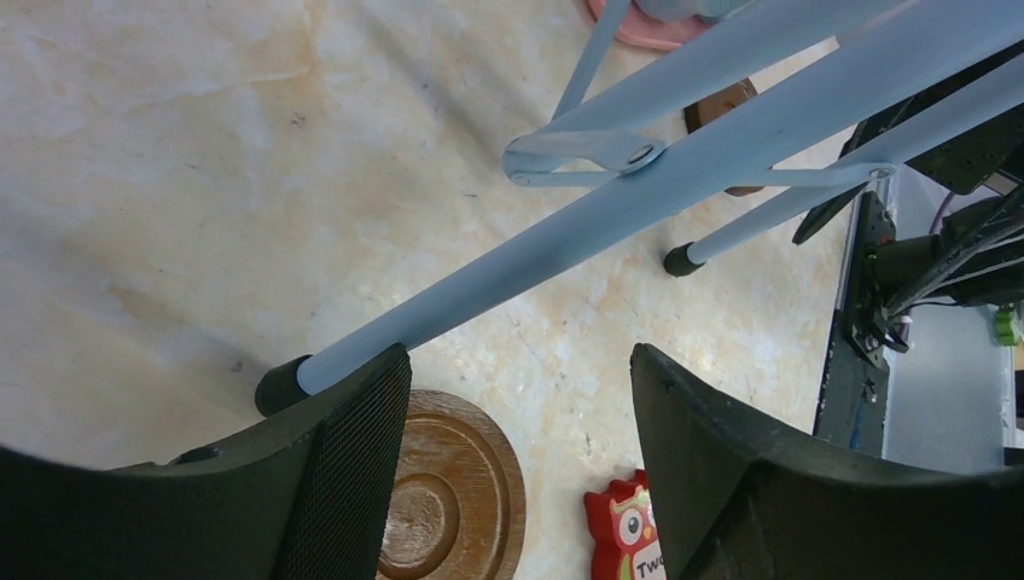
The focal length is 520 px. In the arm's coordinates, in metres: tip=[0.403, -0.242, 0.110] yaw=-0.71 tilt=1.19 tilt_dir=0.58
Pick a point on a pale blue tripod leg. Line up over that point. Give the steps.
Pale blue tripod leg: pixel (947, 33)
Where the gripper would land: (399, 376)
Error right in the picture: about 0.019 m
Error up in the picture: about 0.048 m
Picture right, in the arm's axes = (cos(yaw), sin(yaw)) = (cos(-0.71), sin(-0.71)) = (0.758, -0.652)
Picture up, in the arm's axes = (-sin(yaw), cos(yaw)) = (0.652, 0.758)
Move = error right * picture right + error up * picture up = 0.019 * (0.758, -0.652) + 0.048 * (0.652, 0.758) = (0.046, 0.024) m
Target = tip + move = (0.403, -0.242) + (0.046, 0.024) = (0.449, -0.218) m
Length of the move = sqrt(0.046^2 + 0.024^2) = 0.052 m
Lined up before moving (within 0.02 m)? 0.052 >= 0.02, so no
